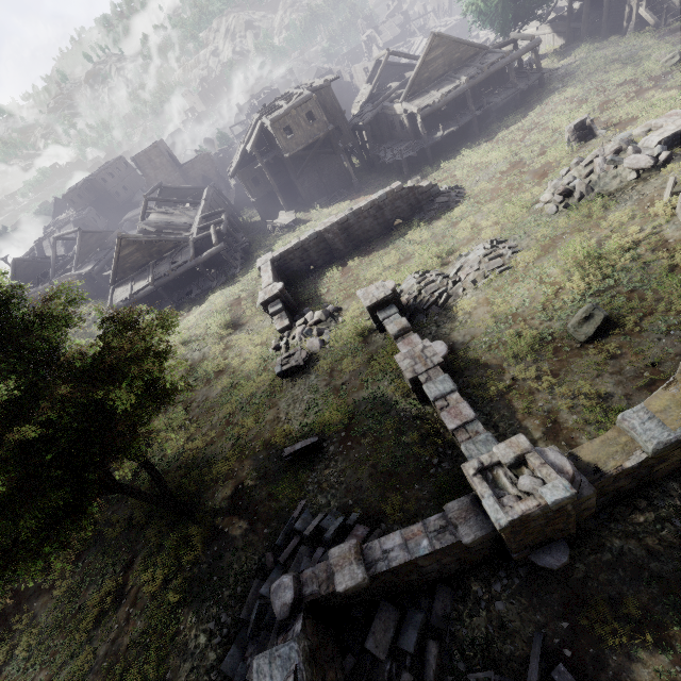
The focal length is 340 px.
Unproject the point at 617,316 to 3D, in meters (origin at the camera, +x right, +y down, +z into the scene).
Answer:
(7.92, -0.68, 9.73)

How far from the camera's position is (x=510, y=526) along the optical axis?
217 inches

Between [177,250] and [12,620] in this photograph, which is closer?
[12,620]

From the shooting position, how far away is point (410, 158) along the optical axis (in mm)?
33031

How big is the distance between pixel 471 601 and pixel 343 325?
480 inches

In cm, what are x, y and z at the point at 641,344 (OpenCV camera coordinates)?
(795, 10, 901)

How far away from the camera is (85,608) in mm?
11234

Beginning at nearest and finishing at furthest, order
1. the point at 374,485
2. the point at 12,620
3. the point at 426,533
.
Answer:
1. the point at 426,533
2. the point at 374,485
3. the point at 12,620

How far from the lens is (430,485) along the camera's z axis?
31.2 feet

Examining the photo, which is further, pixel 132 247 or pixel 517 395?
pixel 132 247

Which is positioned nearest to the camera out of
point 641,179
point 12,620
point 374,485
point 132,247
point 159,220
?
point 374,485

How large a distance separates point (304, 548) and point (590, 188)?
1740cm

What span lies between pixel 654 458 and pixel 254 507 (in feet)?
34.0

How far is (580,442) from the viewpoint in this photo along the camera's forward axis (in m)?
8.33

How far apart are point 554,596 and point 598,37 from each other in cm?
4894

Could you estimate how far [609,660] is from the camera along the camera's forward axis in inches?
225

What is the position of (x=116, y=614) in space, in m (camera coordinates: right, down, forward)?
(-6.95, 8.50, 10.56)

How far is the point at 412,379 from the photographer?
10.9m

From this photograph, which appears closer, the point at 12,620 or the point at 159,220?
the point at 12,620

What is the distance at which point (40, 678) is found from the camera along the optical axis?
10.0 meters

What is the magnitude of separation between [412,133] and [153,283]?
2596 cm

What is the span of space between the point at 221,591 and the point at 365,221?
2078 centimetres

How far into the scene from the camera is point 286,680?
5312 millimetres
